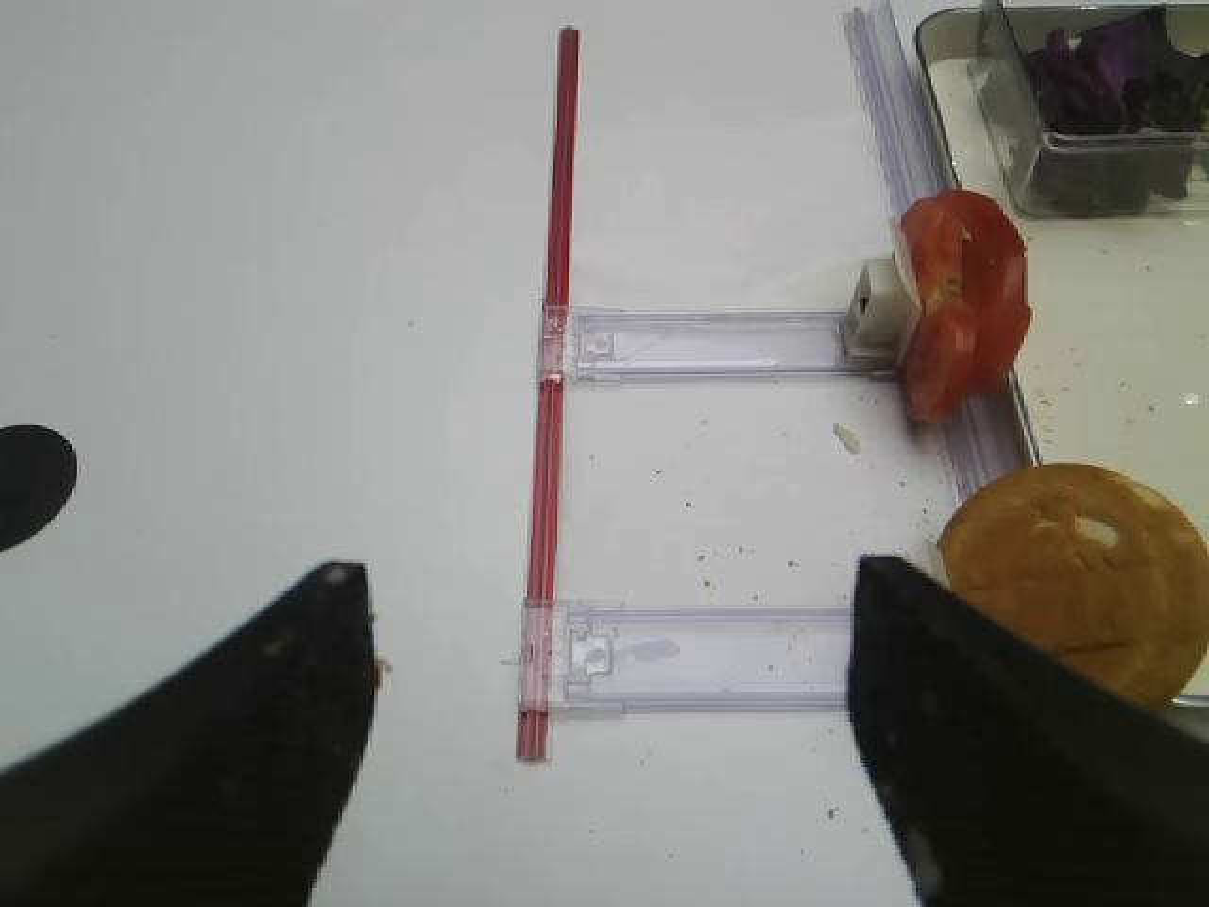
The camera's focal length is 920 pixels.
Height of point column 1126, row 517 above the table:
72 mm
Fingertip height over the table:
211 mm
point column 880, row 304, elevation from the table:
39 mm
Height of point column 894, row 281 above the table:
46 mm
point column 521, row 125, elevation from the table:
0 mm
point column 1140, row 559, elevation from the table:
71 mm
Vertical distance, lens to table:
327 mm
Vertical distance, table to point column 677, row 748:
0 mm
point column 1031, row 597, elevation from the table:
45 mm
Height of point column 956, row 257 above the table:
55 mm
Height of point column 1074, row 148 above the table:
40 mm
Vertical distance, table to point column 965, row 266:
55 mm
